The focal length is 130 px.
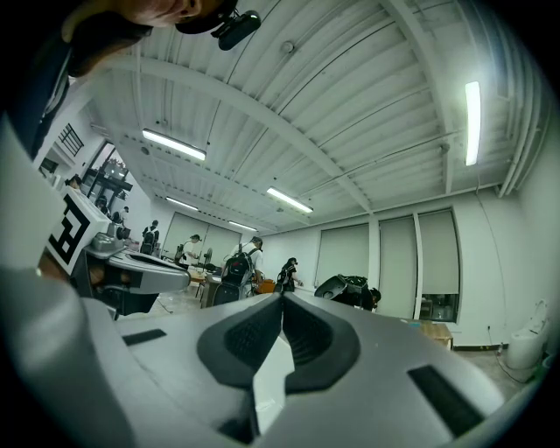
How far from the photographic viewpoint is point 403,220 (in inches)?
94.42

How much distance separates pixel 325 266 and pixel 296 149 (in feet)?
10.38

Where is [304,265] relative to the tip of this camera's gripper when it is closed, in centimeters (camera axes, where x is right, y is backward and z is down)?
(75.1, -411.6, 121.1)

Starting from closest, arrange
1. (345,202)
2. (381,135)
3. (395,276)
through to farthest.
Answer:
(381,135) < (395,276) < (345,202)

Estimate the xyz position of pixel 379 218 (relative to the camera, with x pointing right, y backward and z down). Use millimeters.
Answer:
(2389, -2839, -217)

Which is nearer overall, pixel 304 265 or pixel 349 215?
pixel 349 215

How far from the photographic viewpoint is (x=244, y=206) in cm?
445.9

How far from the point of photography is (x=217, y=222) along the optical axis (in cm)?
522.9

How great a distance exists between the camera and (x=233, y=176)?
2.83m

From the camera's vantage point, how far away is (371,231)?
9.578 ft

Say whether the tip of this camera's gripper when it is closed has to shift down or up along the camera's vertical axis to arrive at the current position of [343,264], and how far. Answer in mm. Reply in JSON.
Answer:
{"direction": "down", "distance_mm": 958}

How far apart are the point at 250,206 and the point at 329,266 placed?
121.85 inches

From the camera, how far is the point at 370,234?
2913 mm

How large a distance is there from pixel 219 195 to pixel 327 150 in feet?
11.24

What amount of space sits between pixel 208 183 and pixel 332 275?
4283mm

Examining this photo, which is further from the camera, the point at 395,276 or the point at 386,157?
the point at 395,276

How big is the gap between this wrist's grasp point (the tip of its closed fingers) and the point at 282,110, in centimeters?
199.5

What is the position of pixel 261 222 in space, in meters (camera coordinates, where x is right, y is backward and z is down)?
(-0.871, -5.425, -0.181)

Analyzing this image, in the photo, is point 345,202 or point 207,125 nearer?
point 207,125

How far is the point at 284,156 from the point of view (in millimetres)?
2121

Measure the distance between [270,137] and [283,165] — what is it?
0.63m

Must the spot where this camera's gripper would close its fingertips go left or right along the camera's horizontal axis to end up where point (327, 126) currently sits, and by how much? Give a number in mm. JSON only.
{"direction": "right", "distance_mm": 614}

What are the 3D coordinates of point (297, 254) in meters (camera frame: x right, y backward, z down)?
(0.530, -4.670, 0.972)

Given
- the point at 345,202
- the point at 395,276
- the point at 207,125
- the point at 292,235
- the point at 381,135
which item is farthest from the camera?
the point at 292,235

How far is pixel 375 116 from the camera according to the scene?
45.09 inches

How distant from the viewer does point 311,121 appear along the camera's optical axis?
1.45 m

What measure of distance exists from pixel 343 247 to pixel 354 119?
3031 millimetres
